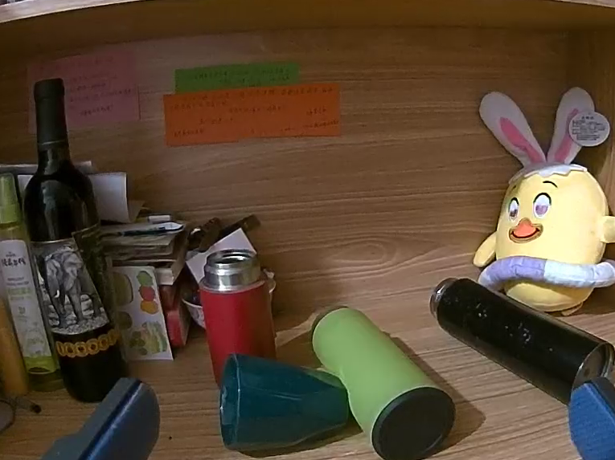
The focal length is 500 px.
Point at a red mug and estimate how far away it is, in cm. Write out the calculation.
Pixel: (233, 290)
Opposite edges: (205, 319), (270, 308)
Span in the image = sqrt((270 - 205)^2 + (319 - 308)^2) = 66 px
Actual span: about 5.7 cm
Distance = focal length * actual span / span in the image = 500 * 5.7 / 66 = 43.2 cm
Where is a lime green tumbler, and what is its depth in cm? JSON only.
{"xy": [407, 417], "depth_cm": 32.9}
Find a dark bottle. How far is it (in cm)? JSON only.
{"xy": [63, 225], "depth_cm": 35.9}
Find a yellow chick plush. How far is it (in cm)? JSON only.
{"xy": [550, 239], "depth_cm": 52.4}
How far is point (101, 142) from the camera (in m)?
0.520
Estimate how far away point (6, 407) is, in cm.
37.1
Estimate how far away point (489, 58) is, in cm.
59.5
